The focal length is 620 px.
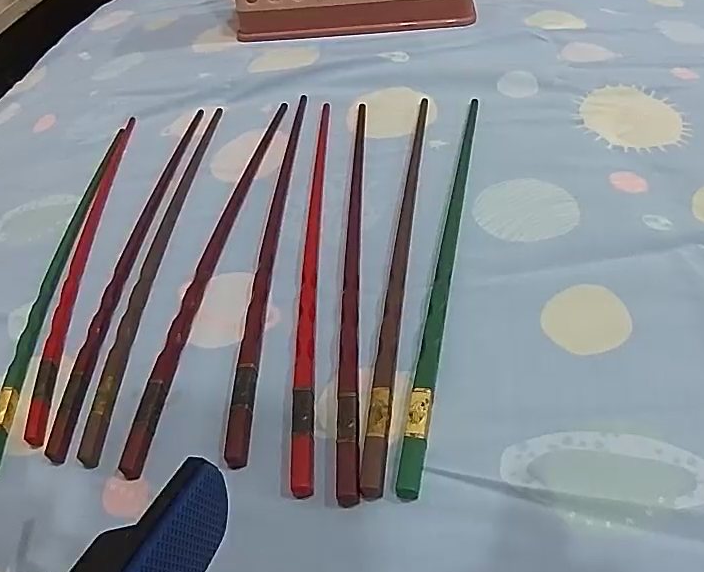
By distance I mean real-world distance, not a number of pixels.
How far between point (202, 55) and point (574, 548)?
0.427 metres

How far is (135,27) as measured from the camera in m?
0.531

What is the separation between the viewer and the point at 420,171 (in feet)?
1.017

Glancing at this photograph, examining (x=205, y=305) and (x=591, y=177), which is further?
(x=591, y=177)

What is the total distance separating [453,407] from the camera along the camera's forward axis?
0.698 feet

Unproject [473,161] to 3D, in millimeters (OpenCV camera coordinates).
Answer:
(61, -64, 309)

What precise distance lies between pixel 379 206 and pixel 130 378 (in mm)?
139

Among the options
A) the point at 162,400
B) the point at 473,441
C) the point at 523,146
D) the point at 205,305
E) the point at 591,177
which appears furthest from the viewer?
the point at 523,146

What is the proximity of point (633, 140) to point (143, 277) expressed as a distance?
0.263 m

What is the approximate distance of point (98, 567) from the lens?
8.0 centimetres

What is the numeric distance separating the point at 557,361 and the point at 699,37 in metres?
0.345

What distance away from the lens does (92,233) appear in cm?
31.4

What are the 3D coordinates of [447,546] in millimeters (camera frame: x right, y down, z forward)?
(27, 80, 178)

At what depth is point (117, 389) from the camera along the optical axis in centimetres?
23.9

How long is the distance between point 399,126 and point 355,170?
0.049 metres

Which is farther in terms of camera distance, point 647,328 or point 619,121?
point 619,121

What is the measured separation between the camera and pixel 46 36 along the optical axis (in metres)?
0.616

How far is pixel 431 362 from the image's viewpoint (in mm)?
225

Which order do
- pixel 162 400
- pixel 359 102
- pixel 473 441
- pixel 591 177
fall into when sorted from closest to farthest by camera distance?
pixel 473 441 → pixel 162 400 → pixel 591 177 → pixel 359 102

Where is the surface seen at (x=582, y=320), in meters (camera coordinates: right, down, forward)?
(0.089, 0.014, 0.229)

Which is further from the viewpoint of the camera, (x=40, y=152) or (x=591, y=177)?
(x=40, y=152)

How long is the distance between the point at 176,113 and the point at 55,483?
0.256 metres

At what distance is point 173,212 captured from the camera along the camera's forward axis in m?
0.312
